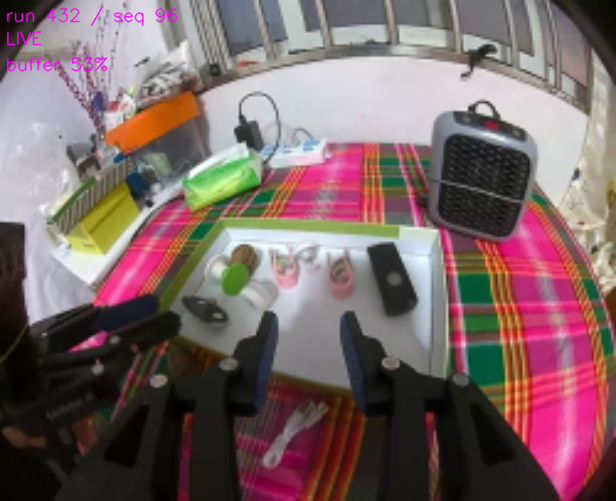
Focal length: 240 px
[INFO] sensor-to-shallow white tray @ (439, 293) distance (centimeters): 16.3
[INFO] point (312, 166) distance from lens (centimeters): 40.2
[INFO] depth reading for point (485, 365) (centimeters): 13.2
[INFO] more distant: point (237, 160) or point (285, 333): point (237, 160)
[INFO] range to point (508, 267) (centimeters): 18.2
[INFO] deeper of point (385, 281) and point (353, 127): point (353, 127)
